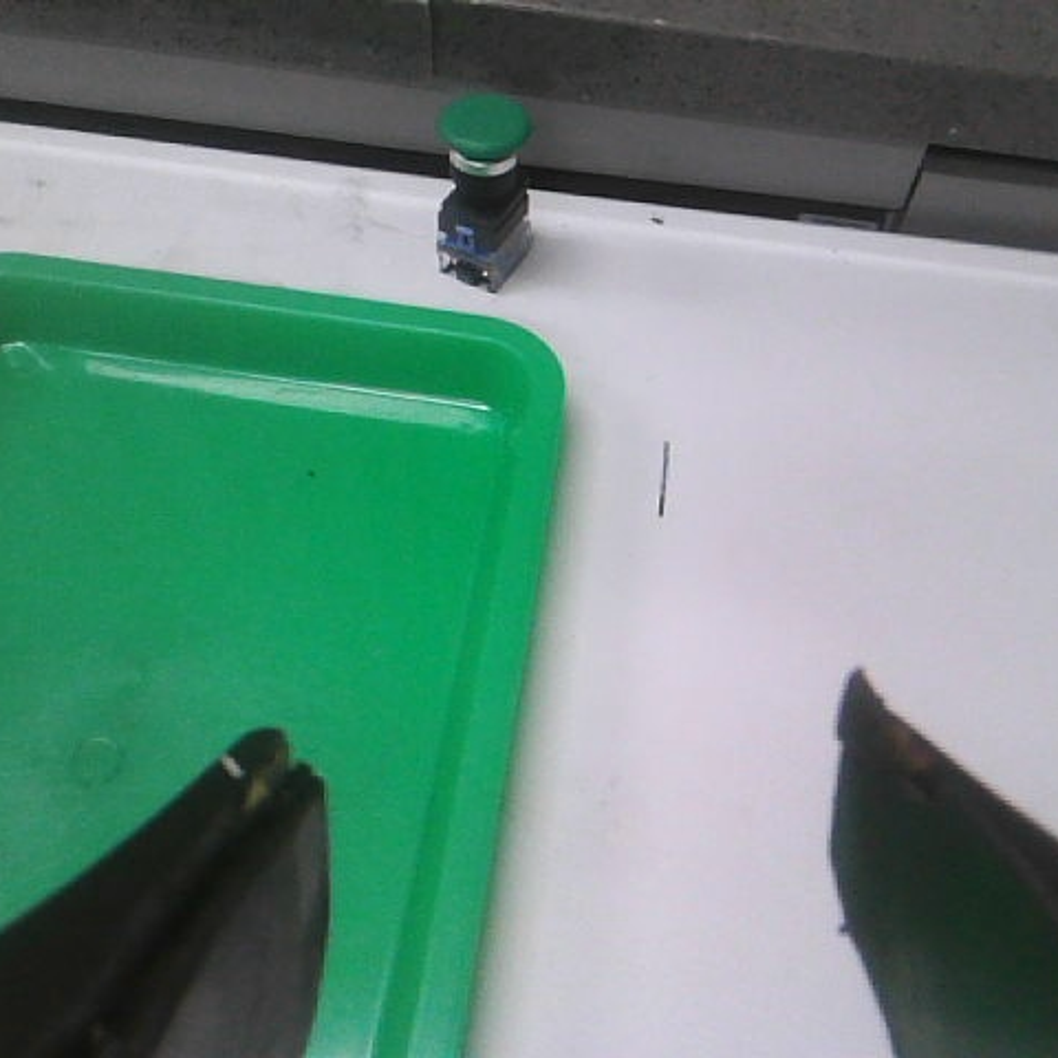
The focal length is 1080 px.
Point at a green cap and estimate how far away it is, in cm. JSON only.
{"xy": [486, 126], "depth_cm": 44.1}
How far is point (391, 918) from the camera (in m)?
0.326
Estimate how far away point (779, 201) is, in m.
0.535
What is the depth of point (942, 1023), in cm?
8.8
